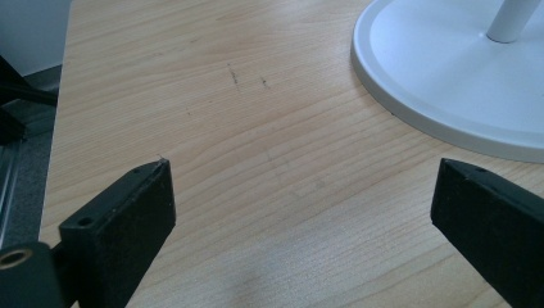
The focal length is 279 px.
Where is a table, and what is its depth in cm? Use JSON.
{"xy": [212, 128], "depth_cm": 19.8}
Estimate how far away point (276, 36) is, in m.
0.26
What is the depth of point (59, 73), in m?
1.21
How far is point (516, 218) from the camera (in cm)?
6.4
